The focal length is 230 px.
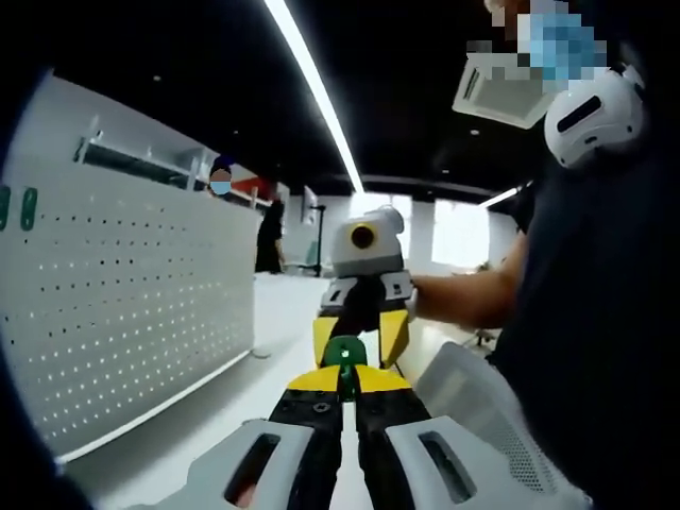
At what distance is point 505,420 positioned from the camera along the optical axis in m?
0.15

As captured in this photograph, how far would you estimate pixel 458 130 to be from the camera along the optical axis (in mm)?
2456

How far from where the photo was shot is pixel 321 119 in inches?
111.28

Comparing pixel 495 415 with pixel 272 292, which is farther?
pixel 272 292

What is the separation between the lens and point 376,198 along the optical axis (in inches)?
220.56

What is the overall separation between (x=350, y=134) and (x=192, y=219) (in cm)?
344.5

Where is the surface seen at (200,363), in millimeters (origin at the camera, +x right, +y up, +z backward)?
(-283, -204, -347)

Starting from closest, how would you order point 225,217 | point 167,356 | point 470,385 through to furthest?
point 470,385 < point 167,356 < point 225,217

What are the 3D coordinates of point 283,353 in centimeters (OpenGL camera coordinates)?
(-16.3, -25.1, -56.1)

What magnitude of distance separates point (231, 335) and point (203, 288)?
0.15 m

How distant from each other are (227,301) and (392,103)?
9.399 feet

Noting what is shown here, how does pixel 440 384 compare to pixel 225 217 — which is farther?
pixel 225 217

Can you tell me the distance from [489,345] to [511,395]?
286.0 centimetres

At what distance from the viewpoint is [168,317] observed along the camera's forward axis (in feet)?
0.91

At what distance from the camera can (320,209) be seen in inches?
91.64

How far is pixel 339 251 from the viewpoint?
24.3 cm

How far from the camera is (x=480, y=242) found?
485.6 cm

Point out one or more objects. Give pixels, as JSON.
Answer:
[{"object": "pegboard", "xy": [128, 308]}]
